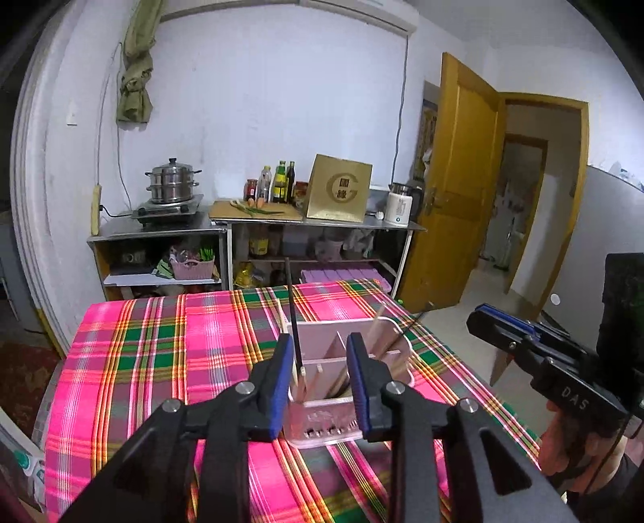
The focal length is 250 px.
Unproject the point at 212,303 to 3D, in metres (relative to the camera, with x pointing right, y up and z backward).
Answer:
(-0.235, -0.059, -0.518)

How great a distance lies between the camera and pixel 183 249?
1.070 metres

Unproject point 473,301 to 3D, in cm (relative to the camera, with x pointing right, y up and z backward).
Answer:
(157.4, -24.8, -215.6)

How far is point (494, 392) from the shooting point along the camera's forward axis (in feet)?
1.153

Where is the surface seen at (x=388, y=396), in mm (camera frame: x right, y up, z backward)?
(24, -41, -76)

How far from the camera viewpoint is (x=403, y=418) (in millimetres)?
65

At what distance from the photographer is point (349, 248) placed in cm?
162.9

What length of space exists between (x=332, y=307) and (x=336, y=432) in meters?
0.325

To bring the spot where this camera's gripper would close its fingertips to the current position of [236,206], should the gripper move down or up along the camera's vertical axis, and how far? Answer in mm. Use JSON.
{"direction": "up", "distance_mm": 385}

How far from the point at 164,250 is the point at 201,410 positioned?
130.0cm

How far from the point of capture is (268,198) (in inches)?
56.72

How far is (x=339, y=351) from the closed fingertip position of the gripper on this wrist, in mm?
181

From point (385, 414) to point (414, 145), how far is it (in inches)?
76.30

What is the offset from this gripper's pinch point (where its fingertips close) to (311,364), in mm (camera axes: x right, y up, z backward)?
(-7, -60, -126)

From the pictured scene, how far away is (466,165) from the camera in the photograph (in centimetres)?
134.7

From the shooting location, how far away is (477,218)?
162.4cm

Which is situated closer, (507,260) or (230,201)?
(230,201)

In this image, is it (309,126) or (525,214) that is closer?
(309,126)

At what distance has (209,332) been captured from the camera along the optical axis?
1.420 feet

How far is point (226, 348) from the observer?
0.405 meters

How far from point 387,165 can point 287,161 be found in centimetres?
71.2

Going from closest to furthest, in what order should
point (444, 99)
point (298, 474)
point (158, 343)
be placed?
point (298, 474) < point (158, 343) < point (444, 99)

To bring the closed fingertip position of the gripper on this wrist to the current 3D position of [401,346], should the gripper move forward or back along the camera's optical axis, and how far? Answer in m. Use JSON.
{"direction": "forward", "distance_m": 0.153}

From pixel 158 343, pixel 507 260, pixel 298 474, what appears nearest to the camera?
pixel 298 474

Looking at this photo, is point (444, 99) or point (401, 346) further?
point (444, 99)

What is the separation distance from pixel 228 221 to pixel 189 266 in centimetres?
29.4

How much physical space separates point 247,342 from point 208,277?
80.2cm
